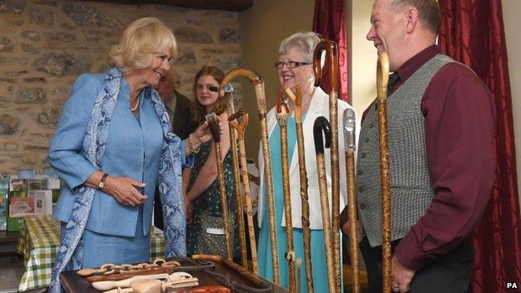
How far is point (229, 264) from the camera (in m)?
1.51
